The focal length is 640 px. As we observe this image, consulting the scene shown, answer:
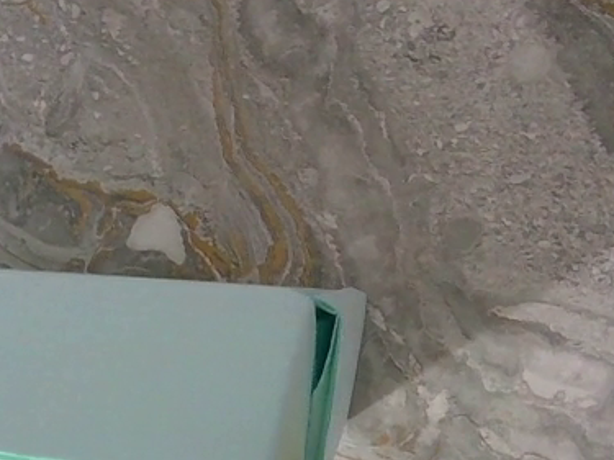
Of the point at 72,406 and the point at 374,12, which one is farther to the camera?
the point at 374,12

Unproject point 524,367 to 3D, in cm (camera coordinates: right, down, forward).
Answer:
(6.3, 4.0, 18.6)

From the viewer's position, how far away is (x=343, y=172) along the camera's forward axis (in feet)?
0.66

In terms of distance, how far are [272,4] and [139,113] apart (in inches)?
2.25

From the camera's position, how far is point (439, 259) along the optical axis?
0.19 m

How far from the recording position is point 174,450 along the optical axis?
0.234 feet

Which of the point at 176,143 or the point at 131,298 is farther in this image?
the point at 176,143

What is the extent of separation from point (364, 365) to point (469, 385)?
0.03 m

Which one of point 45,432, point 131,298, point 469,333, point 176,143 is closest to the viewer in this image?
point 45,432

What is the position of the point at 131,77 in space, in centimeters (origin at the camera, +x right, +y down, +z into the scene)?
(-6.0, -5.2, 21.9)

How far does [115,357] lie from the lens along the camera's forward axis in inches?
3.36

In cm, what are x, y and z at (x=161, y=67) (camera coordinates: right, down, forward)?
(-4.9, -5.5, 21.7)

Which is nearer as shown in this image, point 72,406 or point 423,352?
point 72,406

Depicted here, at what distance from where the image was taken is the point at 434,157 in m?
0.20

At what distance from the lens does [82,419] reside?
0.247 ft

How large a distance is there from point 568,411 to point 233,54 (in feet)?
0.49

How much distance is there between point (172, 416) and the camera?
0.08 m

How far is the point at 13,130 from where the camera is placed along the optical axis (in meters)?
0.23

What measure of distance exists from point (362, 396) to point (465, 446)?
3.3 cm

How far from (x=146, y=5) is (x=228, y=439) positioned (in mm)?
185

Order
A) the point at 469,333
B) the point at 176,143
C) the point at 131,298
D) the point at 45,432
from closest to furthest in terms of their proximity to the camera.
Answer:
the point at 45,432
the point at 131,298
the point at 469,333
the point at 176,143

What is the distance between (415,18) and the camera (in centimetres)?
20.2

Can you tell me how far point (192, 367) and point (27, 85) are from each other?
18.1 centimetres
